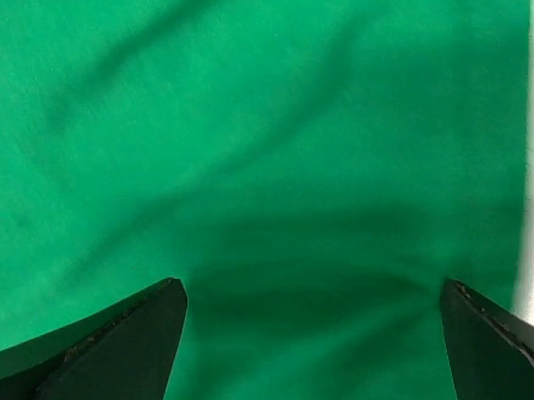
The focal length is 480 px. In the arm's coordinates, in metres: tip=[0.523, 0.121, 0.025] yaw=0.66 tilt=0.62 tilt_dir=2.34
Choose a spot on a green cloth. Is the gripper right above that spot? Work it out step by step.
Green cloth: at (273, 122)
Going straight down, the gripper lands at: (314, 284)
Offset right in the image ≈ -0.012 m
Offset up in the image ≈ 0.051 m
Image right, in the arm's axes = (cos(yaw), sin(yaw)) = (cos(0.66), sin(0.66)) = (0.790, 0.613)
Image up, in the arm's axes = (-sin(yaw), cos(yaw)) = (-0.613, 0.790)
Move = offset right * image right + offset up * image up = -0.012 * (0.790, 0.613) + 0.051 * (-0.613, 0.790) = (-0.041, 0.033) m
New position = tip + move = (0.523, 0.121) + (-0.041, 0.033) = (0.482, 0.154) m
Distance to move = sqrt((-0.041)^2 + 0.033^2) = 0.053 m
Lined up (within 0.02 m)? 0.053 >= 0.02, so no
